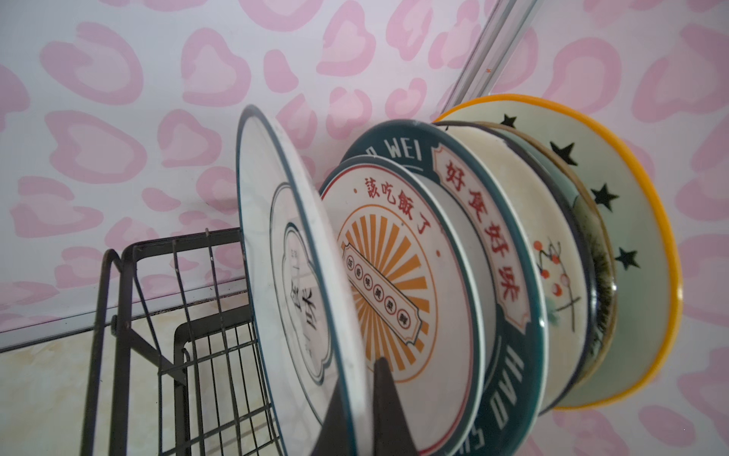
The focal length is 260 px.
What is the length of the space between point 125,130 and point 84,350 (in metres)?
0.294

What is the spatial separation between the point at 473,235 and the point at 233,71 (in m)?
0.249

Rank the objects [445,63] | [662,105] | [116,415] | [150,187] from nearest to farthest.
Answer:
[116,415]
[662,105]
[150,187]
[445,63]

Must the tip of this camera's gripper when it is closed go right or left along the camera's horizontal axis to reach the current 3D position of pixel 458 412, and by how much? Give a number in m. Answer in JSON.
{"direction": "right", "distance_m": 0.045}

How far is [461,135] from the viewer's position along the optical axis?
16.0 cm

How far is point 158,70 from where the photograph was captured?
0.702 ft

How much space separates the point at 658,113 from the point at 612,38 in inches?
3.02

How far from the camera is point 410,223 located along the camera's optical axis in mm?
144

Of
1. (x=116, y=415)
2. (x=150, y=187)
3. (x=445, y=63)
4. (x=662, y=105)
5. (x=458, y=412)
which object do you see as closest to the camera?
(x=458, y=412)

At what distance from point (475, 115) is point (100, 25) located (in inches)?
11.02

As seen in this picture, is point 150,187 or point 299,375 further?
point 150,187

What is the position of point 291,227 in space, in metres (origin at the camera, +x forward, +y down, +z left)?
(0.145, -0.001, 0.040)

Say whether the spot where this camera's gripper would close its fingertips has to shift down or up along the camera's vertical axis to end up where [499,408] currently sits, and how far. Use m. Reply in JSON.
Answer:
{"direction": "down", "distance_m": 0.024}

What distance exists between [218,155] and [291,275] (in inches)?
8.08

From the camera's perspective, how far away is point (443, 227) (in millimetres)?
116

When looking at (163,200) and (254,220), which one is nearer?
(254,220)

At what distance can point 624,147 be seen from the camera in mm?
123

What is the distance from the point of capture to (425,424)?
13.6cm

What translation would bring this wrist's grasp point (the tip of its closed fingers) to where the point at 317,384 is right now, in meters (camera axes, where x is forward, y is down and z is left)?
(0.055, 0.034, 0.025)

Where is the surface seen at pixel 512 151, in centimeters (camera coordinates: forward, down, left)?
(13.5, -3.9, -8.0)

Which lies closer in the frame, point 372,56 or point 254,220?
point 254,220

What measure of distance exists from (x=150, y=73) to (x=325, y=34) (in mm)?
155

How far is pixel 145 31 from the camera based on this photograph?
0.640ft

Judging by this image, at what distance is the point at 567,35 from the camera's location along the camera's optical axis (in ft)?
0.855

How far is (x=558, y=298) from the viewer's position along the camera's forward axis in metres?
0.129

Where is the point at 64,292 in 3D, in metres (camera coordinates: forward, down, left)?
(0.332, 0.076, 0.390)

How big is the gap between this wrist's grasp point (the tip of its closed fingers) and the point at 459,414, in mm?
56
